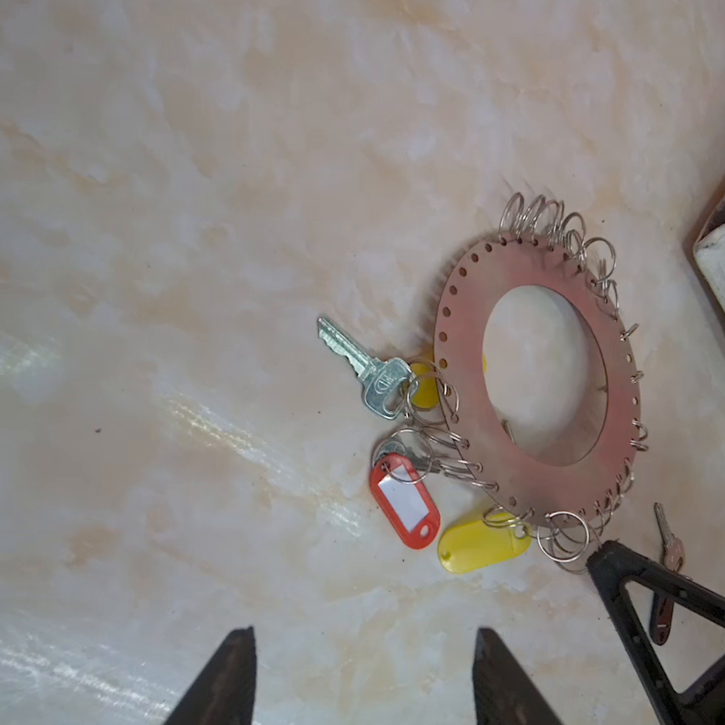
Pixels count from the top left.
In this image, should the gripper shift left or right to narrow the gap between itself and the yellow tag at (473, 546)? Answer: right
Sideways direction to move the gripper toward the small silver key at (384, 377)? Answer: right
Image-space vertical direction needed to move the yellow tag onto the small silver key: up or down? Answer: up
